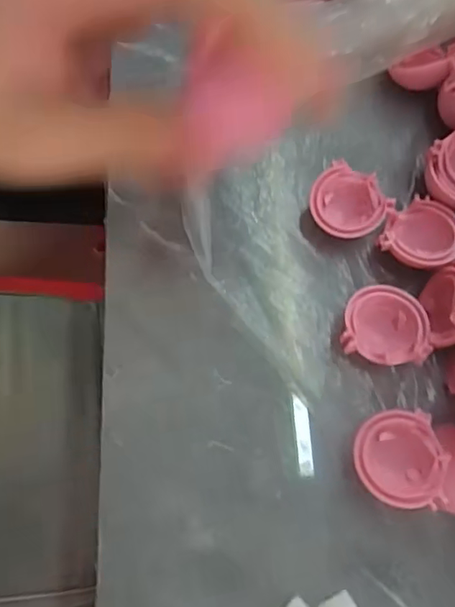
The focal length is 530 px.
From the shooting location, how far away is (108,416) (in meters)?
0.192

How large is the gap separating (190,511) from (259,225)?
11.0cm

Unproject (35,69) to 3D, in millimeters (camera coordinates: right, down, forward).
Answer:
(-52, -63, 134)

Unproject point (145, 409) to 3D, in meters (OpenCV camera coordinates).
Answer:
(-0.030, 0.038, 0.195)

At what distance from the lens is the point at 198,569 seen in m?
0.184

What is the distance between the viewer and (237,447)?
19.5 cm

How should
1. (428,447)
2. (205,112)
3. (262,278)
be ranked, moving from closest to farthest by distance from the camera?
(205,112)
(428,447)
(262,278)

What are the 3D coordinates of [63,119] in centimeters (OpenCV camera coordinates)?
(-4.4, -4.9, 13.4)

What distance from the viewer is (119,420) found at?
0.630 ft

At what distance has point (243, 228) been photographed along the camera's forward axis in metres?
0.216

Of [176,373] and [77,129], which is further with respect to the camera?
[176,373]

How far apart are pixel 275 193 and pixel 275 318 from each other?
5.4 centimetres

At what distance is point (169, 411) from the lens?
19.5cm

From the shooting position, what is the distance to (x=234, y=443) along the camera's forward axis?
19.5 centimetres

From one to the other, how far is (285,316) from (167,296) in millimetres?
47

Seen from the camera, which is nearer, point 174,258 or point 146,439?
point 146,439

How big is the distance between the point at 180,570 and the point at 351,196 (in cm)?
15.0

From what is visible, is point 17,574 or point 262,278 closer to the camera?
point 262,278

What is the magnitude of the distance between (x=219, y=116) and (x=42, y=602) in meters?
0.313

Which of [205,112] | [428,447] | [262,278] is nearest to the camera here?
[205,112]

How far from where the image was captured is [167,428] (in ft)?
0.635

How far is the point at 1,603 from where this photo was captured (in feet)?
1.041

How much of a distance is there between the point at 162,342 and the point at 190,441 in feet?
0.122
